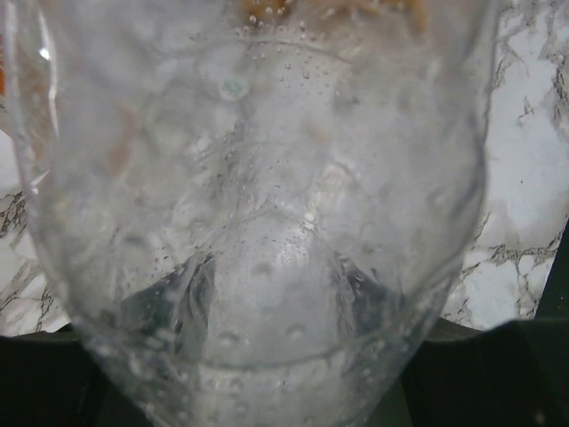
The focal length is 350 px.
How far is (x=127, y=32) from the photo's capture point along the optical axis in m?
0.283

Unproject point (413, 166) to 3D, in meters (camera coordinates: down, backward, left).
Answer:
(-0.039, -0.263, -0.096)

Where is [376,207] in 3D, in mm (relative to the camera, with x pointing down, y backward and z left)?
(-7, -248, -64)

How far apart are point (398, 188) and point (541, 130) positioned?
158 millimetres

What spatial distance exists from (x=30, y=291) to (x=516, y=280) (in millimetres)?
358

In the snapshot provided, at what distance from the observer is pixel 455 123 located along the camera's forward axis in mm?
291

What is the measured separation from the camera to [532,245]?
0.264 metres

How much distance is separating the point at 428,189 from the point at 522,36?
0.219 meters

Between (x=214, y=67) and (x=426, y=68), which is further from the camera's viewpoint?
(x=426, y=68)

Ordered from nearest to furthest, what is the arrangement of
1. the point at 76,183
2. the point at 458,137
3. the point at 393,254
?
1. the point at 393,254
2. the point at 76,183
3. the point at 458,137

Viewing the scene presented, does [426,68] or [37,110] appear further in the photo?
[426,68]

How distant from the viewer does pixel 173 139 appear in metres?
0.264

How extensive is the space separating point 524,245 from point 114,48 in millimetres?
361

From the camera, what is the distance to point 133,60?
0.920ft

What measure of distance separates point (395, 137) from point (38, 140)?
10.95 inches

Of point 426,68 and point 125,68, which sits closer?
point 125,68

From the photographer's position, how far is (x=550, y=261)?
0.260m

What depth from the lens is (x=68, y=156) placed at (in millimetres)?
265

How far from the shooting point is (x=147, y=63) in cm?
28.1

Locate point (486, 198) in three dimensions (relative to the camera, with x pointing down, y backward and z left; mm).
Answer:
(-15, -278, -161)

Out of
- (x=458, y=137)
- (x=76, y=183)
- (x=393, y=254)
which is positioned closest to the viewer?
(x=393, y=254)

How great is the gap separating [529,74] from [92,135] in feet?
1.281

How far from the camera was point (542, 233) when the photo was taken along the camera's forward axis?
0.267m
